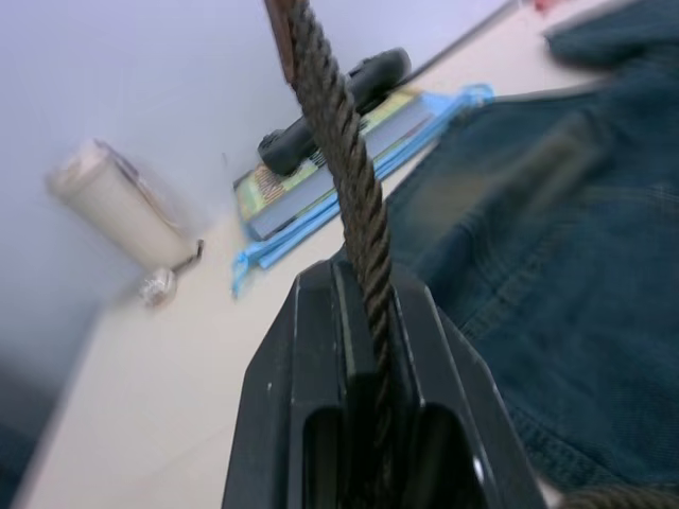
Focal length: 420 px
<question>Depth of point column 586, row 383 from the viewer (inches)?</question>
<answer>7.0 in.</answer>
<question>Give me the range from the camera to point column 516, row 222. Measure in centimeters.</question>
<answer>26.0 cm.</answer>
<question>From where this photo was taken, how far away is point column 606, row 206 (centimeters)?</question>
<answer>24.0 cm.</answer>
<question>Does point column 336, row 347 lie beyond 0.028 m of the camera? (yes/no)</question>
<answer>Yes.</answer>
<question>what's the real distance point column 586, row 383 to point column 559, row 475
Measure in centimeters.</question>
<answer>4.1 cm.</answer>
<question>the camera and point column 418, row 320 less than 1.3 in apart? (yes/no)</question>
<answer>No.</answer>
